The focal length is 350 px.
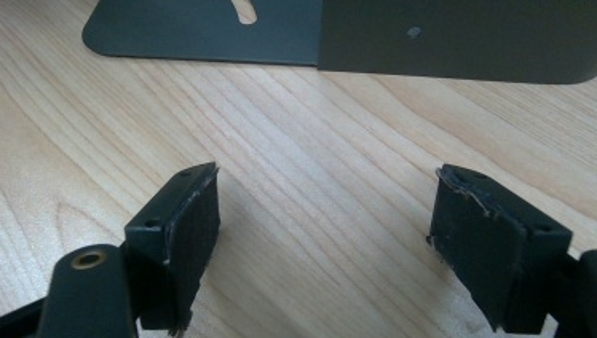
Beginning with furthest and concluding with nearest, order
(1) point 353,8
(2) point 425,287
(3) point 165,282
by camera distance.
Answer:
(1) point 353,8 > (2) point 425,287 > (3) point 165,282

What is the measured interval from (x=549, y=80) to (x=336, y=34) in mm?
88

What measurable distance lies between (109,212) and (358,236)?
79 millimetres

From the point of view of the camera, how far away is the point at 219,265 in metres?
0.10

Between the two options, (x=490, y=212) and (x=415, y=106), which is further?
(x=415, y=106)

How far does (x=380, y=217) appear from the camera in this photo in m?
0.11

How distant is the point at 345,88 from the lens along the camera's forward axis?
13.6 centimetres

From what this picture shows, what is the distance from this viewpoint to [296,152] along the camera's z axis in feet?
0.40

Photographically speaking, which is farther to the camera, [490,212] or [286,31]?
[286,31]

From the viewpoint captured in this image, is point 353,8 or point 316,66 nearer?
point 353,8

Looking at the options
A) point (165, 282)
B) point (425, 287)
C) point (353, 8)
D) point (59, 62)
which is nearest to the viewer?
point (165, 282)

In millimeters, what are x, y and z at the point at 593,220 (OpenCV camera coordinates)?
(92, 16, 109)

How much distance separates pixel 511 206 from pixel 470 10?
81 mm

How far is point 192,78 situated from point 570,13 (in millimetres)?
135

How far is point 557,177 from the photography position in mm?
117

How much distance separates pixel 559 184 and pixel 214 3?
0.15 m

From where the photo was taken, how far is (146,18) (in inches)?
6.02

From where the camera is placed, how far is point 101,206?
10.9 cm

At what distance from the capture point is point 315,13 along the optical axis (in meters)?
0.15

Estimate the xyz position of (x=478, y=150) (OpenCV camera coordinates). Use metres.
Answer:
(0.063, -0.006, 0.122)

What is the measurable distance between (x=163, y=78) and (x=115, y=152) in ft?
0.12

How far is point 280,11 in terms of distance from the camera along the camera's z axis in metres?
0.16

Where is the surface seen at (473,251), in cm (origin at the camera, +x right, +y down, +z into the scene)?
(3.7, 1.7, 7.4)
